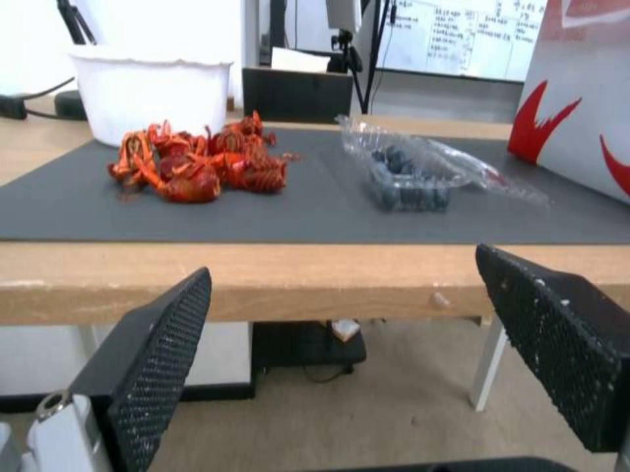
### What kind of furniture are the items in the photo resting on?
They are on a wooden table partly covered by a dark mat.

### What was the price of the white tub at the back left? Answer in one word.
Unknown

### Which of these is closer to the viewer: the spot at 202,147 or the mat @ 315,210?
the mat @ 315,210

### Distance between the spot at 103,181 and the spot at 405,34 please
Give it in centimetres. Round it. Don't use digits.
two hundred sixty-five centimetres

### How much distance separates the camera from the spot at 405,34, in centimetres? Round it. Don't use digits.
two hundred fifty-two centimetres

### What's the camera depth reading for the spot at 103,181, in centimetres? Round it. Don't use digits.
thirty-four centimetres

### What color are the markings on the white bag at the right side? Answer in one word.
Red

